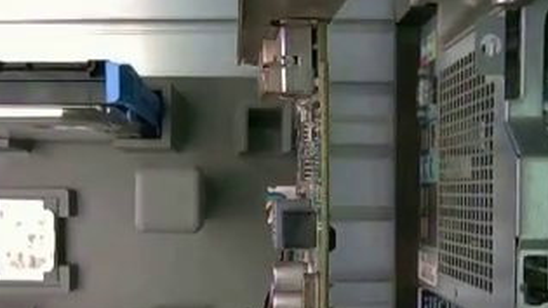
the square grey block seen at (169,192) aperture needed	2.8 cm
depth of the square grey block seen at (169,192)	29.5 cm
